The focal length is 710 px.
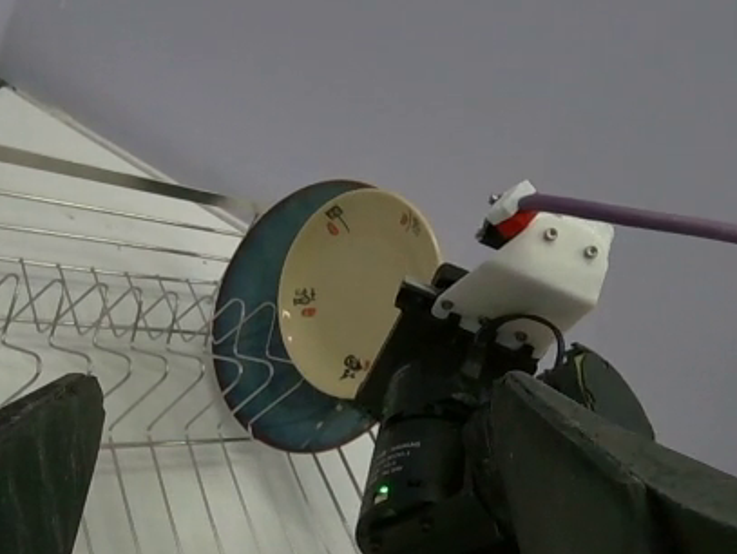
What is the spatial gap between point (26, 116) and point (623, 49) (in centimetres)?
58.8

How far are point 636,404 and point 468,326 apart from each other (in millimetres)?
101

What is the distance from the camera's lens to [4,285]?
52.8 cm

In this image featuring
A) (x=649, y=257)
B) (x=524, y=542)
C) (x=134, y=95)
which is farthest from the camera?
(x=649, y=257)

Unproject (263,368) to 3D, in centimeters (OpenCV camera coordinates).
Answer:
(-8.4, 7.3, 56.0)

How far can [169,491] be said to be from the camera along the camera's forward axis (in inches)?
19.21

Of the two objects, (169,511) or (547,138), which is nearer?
(169,511)

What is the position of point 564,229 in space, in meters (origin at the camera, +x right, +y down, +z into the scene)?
(0.086, -0.021, 0.320)

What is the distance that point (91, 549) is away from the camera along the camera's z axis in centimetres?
42.1

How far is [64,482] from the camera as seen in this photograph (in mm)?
125

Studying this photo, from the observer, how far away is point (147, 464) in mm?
493

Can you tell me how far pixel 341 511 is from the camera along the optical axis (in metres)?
0.581

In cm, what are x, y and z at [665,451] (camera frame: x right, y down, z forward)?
(4.1, 2.4, 10.0)

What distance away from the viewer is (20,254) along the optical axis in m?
0.560

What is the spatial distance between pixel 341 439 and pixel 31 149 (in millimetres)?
424

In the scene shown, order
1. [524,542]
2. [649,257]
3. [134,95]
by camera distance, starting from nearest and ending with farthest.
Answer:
1. [524,542]
2. [134,95]
3. [649,257]

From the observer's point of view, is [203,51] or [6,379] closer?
[6,379]

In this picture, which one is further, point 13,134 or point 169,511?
point 13,134

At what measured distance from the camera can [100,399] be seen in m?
0.149

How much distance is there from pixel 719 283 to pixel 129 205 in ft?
2.159

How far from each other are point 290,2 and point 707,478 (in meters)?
0.671

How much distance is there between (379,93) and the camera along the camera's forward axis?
2.394 ft

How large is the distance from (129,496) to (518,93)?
52.2 centimetres
